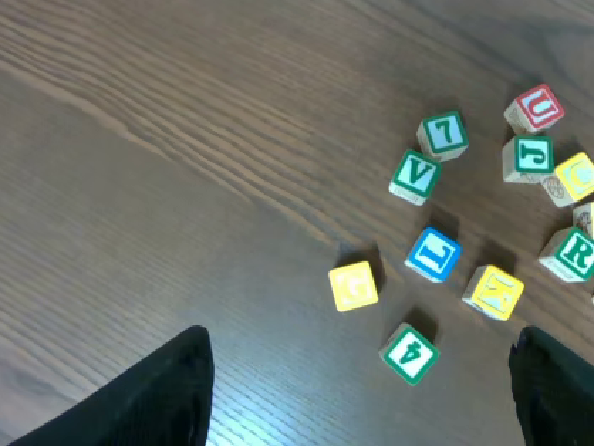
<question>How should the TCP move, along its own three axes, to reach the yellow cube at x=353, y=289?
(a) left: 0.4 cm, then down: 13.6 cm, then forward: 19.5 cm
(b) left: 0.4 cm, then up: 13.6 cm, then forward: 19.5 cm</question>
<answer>a</answer>
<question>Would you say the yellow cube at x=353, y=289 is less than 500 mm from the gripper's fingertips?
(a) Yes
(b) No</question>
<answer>a</answer>
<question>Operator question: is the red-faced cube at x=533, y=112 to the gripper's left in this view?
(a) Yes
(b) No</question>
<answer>b</answer>
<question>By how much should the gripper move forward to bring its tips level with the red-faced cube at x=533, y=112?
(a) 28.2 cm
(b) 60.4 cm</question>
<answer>a</answer>
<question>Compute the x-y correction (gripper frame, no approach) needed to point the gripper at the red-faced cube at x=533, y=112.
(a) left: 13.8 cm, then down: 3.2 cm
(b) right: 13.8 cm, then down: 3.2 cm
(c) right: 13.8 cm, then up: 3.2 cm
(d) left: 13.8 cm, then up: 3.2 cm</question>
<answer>b</answer>
